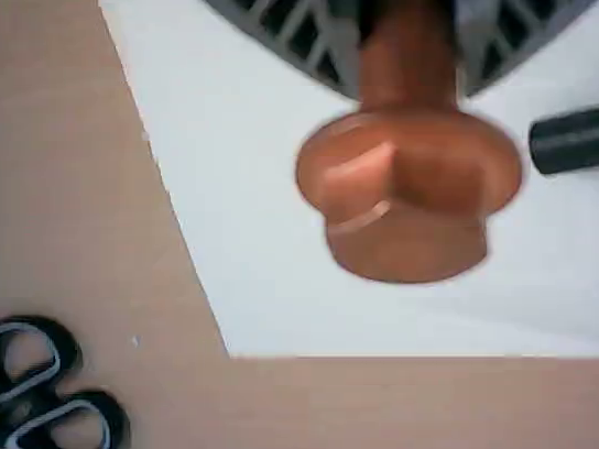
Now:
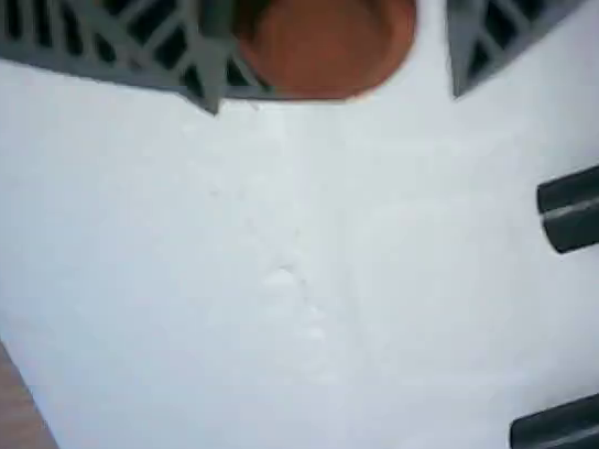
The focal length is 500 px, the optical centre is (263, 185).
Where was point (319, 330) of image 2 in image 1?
out of view
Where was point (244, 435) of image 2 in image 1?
out of view
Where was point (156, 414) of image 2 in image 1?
out of view
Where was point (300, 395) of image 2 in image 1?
out of view
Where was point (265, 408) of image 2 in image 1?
out of view
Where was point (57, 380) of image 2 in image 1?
out of view
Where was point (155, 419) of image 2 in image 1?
out of view
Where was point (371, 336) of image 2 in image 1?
out of view
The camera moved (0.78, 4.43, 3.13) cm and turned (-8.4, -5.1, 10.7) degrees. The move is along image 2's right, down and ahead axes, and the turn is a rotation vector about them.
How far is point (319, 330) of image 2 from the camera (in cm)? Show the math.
Match in image 1: out of view, so can't triangulate
Estimated depth ≈ 25.5 cm
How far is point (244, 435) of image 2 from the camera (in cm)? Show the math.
Match in image 1: out of view, so can't triangulate
Estimated depth ≈ 23.0 cm
